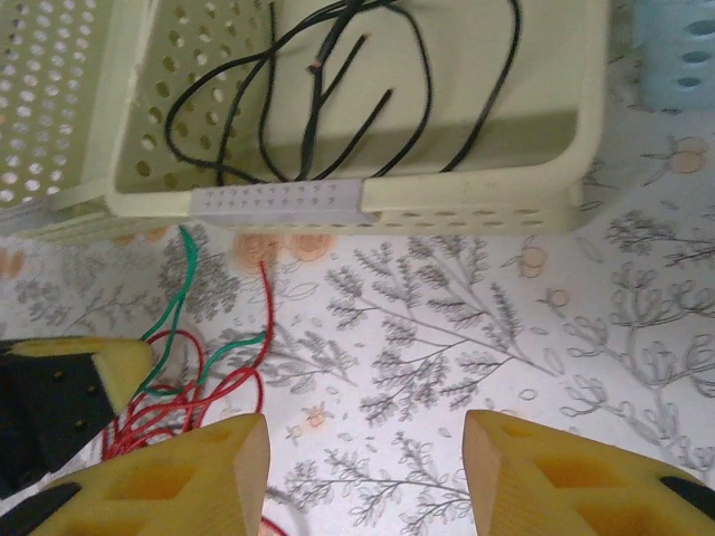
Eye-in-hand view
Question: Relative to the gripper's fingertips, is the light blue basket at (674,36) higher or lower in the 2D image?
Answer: Higher.

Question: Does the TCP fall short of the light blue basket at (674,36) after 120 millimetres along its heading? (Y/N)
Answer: N.

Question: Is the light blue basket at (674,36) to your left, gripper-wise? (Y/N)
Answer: N.

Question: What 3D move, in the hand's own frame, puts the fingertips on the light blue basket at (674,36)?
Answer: Right: 92 millimetres; up: 80 millimetres; forward: 75 millimetres.

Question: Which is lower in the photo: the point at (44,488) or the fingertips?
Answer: The point at (44,488).

